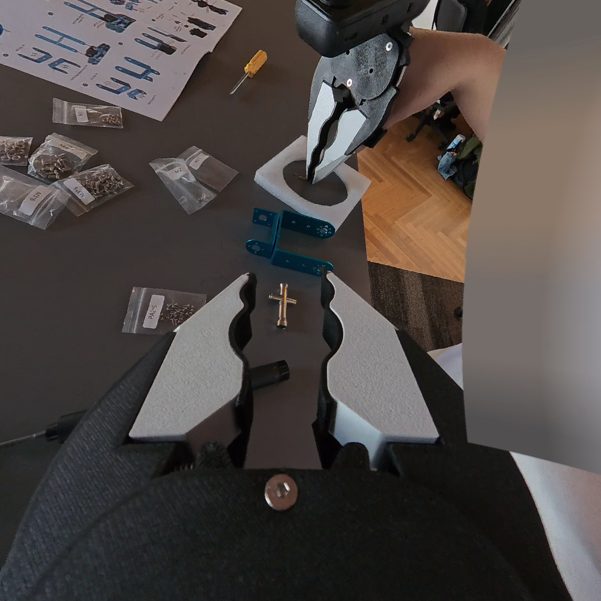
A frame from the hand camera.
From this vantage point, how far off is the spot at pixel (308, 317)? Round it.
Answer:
About 0.27 m
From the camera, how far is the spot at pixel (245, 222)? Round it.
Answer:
About 0.30 m
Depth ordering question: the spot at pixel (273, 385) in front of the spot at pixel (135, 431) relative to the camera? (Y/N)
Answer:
N
